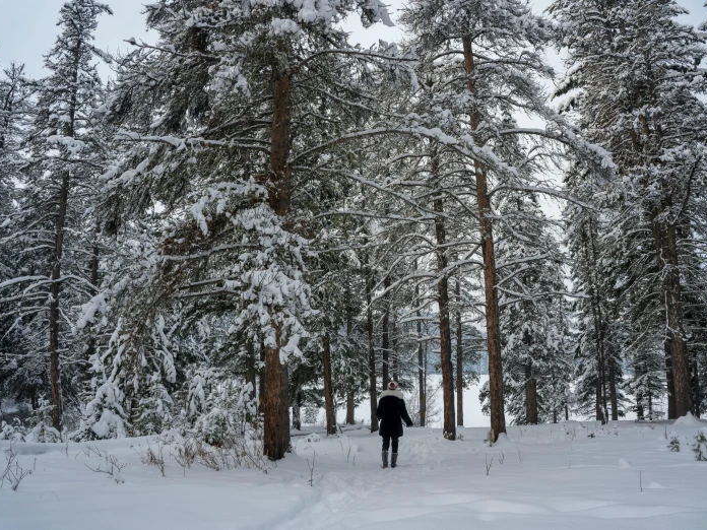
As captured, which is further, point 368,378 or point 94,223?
point 368,378

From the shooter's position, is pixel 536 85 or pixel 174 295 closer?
pixel 174 295

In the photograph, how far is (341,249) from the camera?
7986 millimetres

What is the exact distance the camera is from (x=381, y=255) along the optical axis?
41.2ft

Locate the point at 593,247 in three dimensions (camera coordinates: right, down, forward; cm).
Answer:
(1246, -92, 2133)

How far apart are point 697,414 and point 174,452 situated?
83.6 ft

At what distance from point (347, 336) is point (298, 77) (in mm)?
15571

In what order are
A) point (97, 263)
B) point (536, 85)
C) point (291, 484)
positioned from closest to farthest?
1. point (291, 484)
2. point (536, 85)
3. point (97, 263)

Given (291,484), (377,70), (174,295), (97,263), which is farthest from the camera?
(97,263)

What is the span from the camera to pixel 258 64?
749cm

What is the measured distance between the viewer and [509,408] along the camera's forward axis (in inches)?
1205

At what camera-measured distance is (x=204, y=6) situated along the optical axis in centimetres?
826

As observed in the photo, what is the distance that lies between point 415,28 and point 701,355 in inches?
946

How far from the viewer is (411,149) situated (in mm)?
13200

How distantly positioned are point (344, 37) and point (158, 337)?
37.2ft

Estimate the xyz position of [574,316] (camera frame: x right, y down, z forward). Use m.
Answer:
(14.24, 3.30, 26.54)

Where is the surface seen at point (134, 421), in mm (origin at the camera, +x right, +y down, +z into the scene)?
(-6614, 4752, 12956)

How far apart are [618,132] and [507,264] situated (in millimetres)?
7569

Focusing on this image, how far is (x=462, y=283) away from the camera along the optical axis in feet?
70.2

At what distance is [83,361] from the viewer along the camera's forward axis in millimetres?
15747

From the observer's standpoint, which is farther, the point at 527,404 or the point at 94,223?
the point at 527,404

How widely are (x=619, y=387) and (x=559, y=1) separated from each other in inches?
1099

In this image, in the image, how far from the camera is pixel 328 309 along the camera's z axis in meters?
9.50
